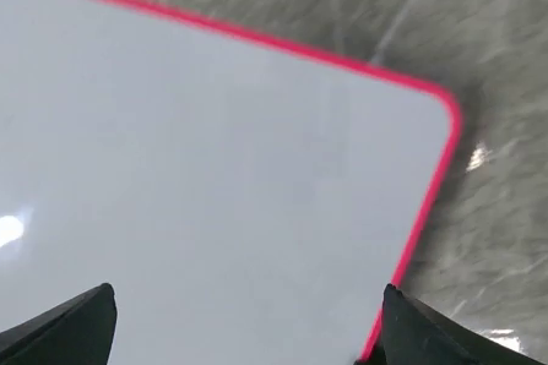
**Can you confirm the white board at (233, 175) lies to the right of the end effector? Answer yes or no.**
No.

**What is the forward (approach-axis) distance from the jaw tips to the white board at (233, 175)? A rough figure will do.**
Close to 14 centimetres.

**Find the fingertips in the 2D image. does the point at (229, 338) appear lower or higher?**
In the 2D image, the point at (229, 338) appears lower than the fingertips.

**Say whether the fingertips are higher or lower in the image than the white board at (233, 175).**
In the image, the fingertips appear lower than the white board at (233, 175).

